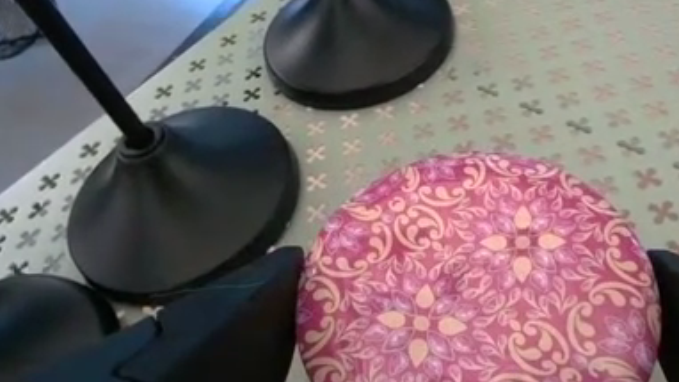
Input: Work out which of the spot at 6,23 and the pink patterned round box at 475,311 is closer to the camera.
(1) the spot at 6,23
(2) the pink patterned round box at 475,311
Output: (2) the pink patterned round box at 475,311
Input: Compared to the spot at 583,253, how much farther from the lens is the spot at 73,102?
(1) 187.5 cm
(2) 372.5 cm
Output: (1) 187.5 cm
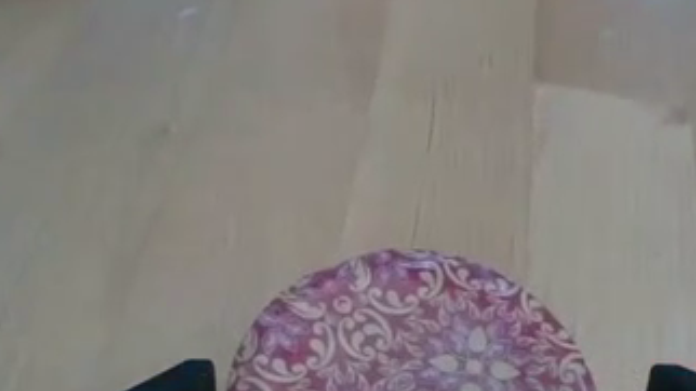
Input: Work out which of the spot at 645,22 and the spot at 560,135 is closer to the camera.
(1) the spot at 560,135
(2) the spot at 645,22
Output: (1) the spot at 560,135
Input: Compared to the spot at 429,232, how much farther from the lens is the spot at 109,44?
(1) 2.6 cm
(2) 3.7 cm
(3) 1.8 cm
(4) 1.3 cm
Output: (2) 3.7 cm
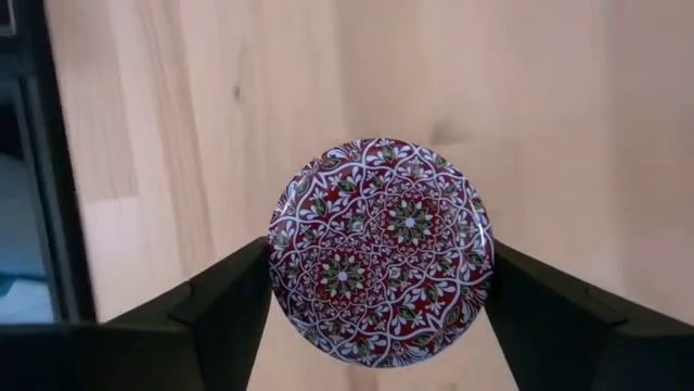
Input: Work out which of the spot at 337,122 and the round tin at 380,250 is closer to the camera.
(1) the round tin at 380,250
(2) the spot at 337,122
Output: (1) the round tin at 380,250
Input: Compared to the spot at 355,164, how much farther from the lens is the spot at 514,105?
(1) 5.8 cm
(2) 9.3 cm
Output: (2) 9.3 cm
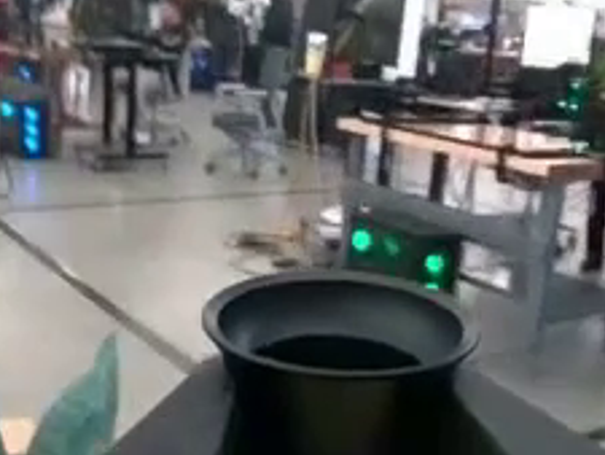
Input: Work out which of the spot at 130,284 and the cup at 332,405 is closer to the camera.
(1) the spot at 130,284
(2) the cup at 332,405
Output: (2) the cup at 332,405
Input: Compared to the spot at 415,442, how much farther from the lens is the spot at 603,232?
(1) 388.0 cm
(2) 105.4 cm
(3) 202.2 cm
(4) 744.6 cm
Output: (1) 388.0 cm
